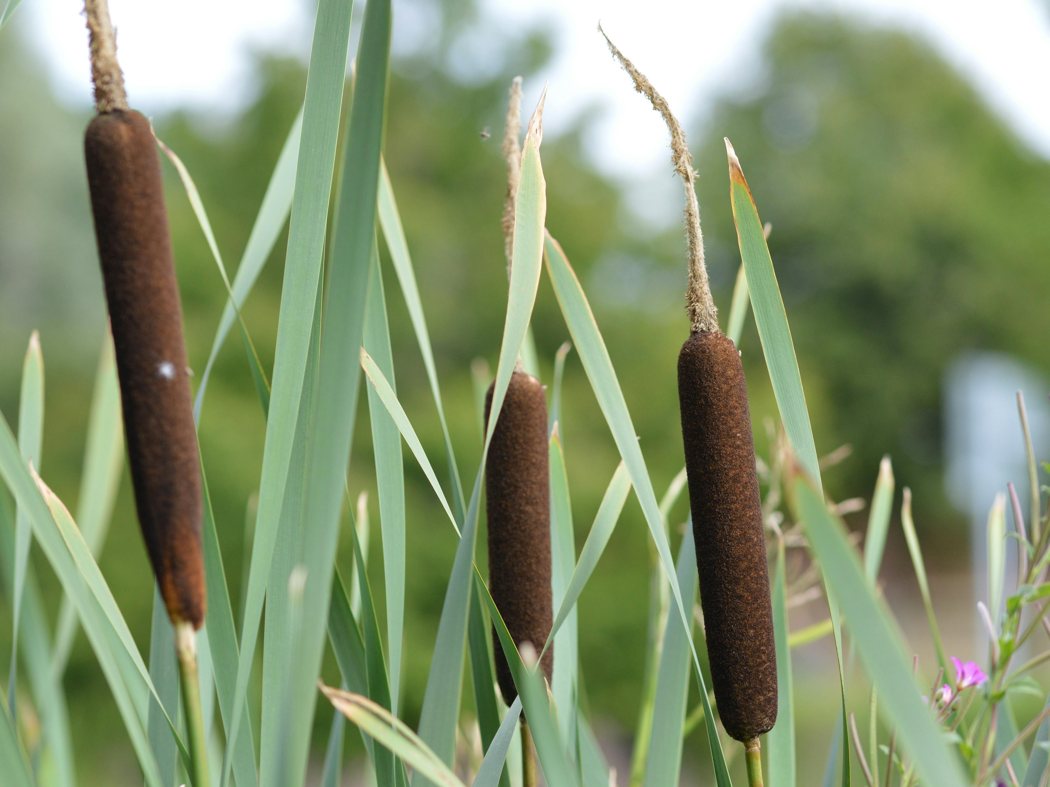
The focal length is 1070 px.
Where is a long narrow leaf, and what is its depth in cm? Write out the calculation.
Position in the image: (509, 353)
Edges: (433, 746), (542, 97)
Size in pixels = sqrt((542 - 433)^2 + (746 - 97)^2) = 658 px
Physical size: about 23.4 cm
Depth = focal length * physical size / size in pixels = 1070 * 23.4 / 658 = 38.1 cm
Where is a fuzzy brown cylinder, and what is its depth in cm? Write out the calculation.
Position in the image: (148, 352)
Edges: (116, 110), (187, 621)
Size in pixels = sqrt((187 - 116)^2 + (621 - 110)^2) = 516 px
Physical size: about 15.1 cm
Depth = focal length * physical size / size in pixels = 1070 * 15.1 / 516 = 31.3 cm
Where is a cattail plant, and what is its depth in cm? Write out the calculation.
Position in the image: (721, 488)
Edges: (608, 38), (756, 783)
Size in pixels = sqrt((756 - 608)^2 + (783 - 38)^2) = 760 px
Physical size: about 27.6 cm
Depth = focal length * physical size / size in pixels = 1070 * 27.6 / 760 = 38.9 cm
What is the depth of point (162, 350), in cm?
31.5
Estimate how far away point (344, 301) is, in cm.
31.7
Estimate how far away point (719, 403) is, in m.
0.388
